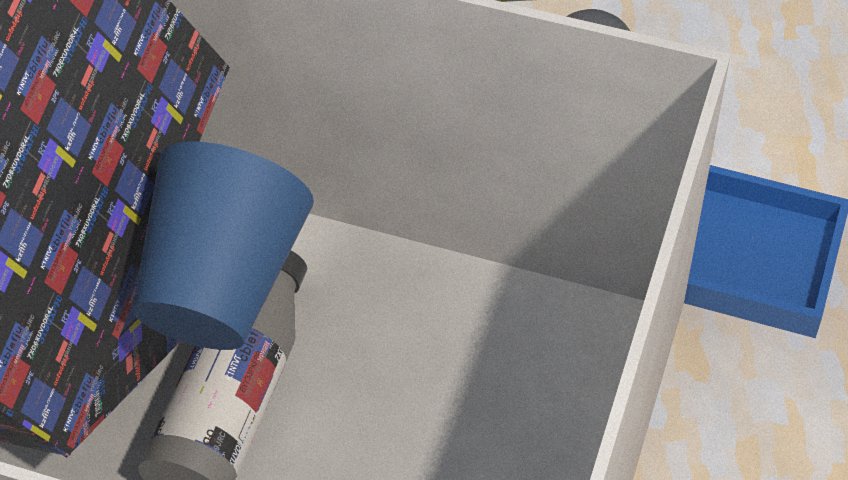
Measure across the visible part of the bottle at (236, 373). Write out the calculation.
Actual span ≈ 4.7 cm
Endpoints: (192, 353), (273, 390)
Span in the image = √((273 − 192)² + (390 − 353)²) = 89 px
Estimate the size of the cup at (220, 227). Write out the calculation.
Actual span ≈ 9.7 cm
Endpoints: (182, 341), (246, 151)
Span in the image = √((246 − 182)² + (341 − 151)²) = 200 px
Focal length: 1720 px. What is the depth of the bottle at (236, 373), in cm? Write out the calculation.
Depth = focal length × actual span ÷ span in the image = 1720 × 4.7 ÷ 89 = 90.8 cm
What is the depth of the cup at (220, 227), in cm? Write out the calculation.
Depth = focal length × actual span ÷ span in the image = 1720 × 9.7 ÷ 200 = 83.4 cm
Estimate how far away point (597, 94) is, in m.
0.846
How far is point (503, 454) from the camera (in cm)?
92.8
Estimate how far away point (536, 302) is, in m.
0.982
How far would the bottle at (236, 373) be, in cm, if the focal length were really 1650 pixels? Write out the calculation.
Depth = focal length × actual span ÷ span in the image = 1650 × 4.7 ÷ 89 = 87.1 cm
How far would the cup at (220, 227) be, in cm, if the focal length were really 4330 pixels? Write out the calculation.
Depth = focal length × actual span ÷ span in the image = 4330 × 9.7 ÷ 200 = 210.0 cm
